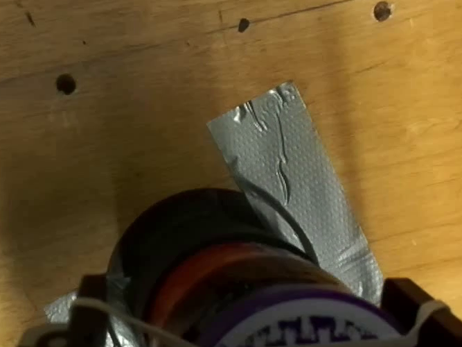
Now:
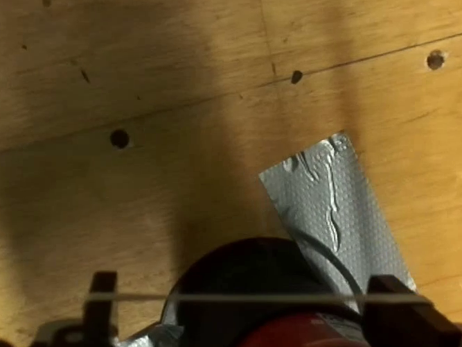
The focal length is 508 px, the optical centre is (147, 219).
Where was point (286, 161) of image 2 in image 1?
[234, 110]
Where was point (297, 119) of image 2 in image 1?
[245, 68]
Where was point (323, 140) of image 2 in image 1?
[272, 90]
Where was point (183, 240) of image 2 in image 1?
[130, 189]
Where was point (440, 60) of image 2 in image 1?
[387, 11]
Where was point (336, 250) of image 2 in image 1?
[286, 203]
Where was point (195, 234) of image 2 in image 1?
[143, 183]
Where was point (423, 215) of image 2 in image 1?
[373, 169]
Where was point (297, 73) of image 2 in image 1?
[244, 22]
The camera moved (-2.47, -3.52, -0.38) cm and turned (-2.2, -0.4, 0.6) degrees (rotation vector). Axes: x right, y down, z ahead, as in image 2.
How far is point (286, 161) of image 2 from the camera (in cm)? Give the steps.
Match in image 1: (234, 110)
Lens distortion: small
Without the rotation = (234, 110) rotated by (2.2, 0.4, -0.6) degrees = (237, 88)
Parallax in y = 88 - 161 = -73 px
Pixels from centre = 88 - 219 = -131 px
Depth = (focal length · move down - pixels from centre · move ahead) / parallax = (508 · (-3.52) - (-131) · (-0.38)) / (-73) = (-1788.16 - 49.78) / (-73) = -1837.94 / (-73) = 25.2 cm
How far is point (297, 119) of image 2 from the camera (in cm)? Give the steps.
Match in image 1: (245, 68)
Lens distortion: small
Without the rotation = (245, 68) rotated by (2.2, 0.4, -0.6) degrees = (248, 45)
Parallax in y = 45 - 119 = -74 px
Pixels from centre = 45 - 219 = -174 px
Depth = (focal length · move down - pixels from centre · move ahead) / parallax = (508 · (-3.52) - (-174) · (-0.38)) / (-74) = (-1788.16 - 66.12) / (-74) = -1854.28 / (-74) = 25.1 cm
